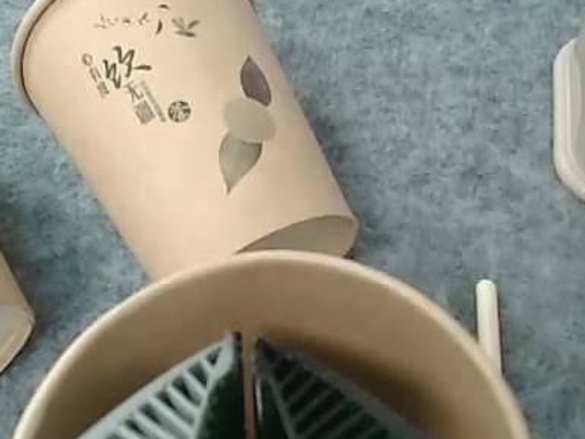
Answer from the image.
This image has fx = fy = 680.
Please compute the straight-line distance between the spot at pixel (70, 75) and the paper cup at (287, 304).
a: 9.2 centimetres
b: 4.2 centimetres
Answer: a
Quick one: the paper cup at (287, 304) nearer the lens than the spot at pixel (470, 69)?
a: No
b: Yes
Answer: b
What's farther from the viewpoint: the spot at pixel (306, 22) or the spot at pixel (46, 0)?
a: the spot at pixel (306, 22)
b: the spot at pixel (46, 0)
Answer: a
